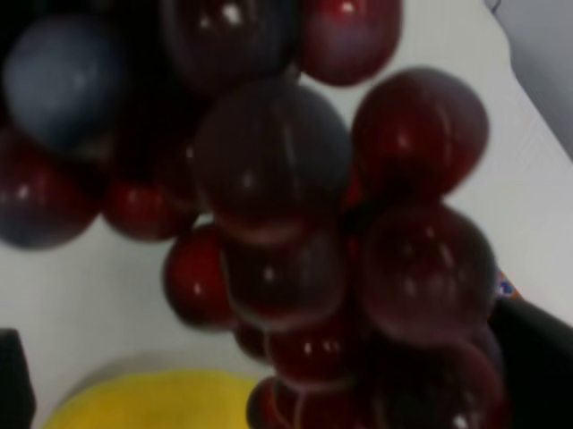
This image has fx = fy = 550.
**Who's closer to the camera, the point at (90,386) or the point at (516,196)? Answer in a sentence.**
Checking the point at (90,386) against the point at (516,196), the one with less depth is the point at (90,386).

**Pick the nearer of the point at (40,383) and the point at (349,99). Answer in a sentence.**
Comparing how far the point at (40,383) and the point at (349,99) are from the camera, the nearer is the point at (40,383).

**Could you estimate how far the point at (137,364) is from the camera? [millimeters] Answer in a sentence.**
Judging by eye, the point at (137,364) is 306mm from the camera.

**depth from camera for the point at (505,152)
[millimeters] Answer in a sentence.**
The point at (505,152) appears at a camera distance of 419mm.

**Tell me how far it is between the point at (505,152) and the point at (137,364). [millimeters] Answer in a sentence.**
Measured in 3D, the distance from the point at (505,152) to the point at (137,364) is 302mm.

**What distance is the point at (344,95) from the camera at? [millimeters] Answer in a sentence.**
The point at (344,95) has a depth from the camera of 413mm.

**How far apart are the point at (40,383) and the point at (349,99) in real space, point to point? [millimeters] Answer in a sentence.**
The distance from the point at (40,383) to the point at (349,99) is 277mm.

